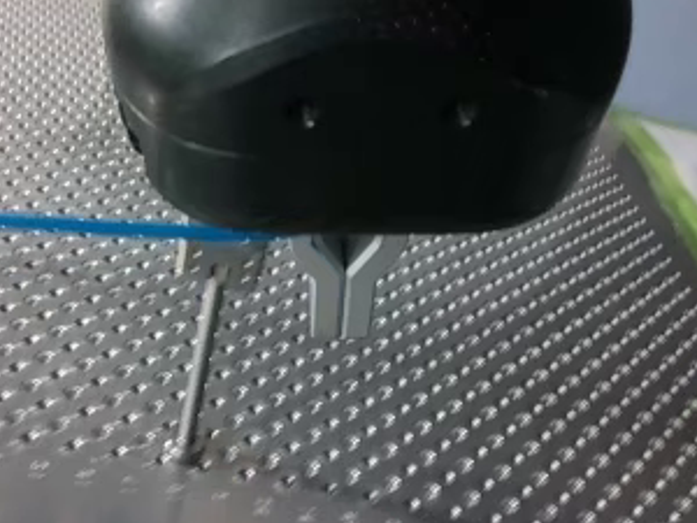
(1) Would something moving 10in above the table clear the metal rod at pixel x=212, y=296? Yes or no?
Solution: Yes
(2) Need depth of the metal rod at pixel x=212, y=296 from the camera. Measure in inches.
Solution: About 10.9in
